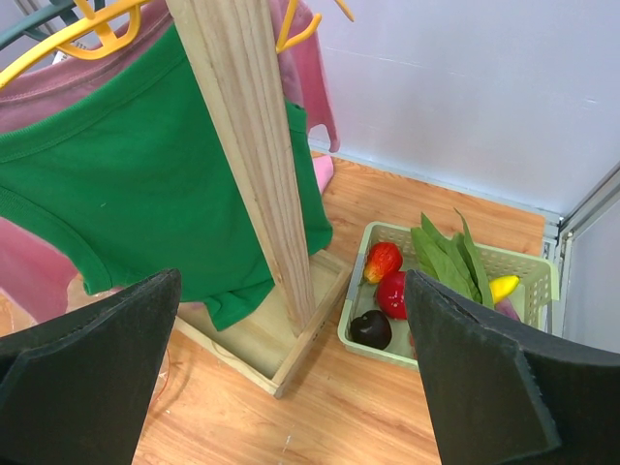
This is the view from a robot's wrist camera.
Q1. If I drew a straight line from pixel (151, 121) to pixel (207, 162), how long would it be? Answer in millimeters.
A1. Approximately 67 millimeters.

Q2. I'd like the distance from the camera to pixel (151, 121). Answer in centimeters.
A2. Approximately 30.5 centimeters.

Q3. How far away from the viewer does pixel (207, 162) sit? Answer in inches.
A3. Approximately 14.2 inches.

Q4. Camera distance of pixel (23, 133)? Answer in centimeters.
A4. Approximately 27.5 centimeters.

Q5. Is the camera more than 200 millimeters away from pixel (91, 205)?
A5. Yes.

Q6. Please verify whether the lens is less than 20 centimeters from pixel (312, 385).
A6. No.

